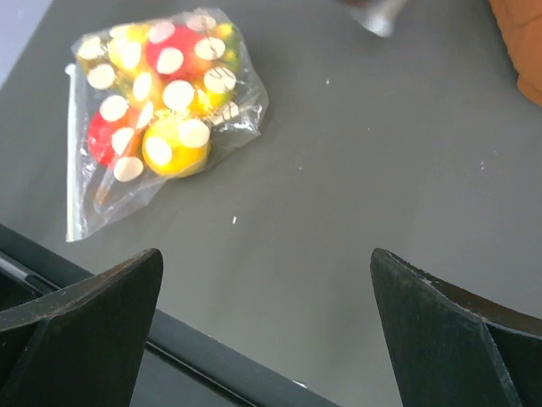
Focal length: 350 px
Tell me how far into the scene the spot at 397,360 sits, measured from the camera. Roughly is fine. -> about 12 centimeters
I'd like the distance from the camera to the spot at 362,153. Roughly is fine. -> about 35 centimeters
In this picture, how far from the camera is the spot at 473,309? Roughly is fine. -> about 8 centimeters
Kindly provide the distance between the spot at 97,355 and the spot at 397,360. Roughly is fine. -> about 9 centimeters
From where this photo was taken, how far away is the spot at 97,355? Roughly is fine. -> about 9 centimeters
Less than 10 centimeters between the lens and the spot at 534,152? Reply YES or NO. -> NO
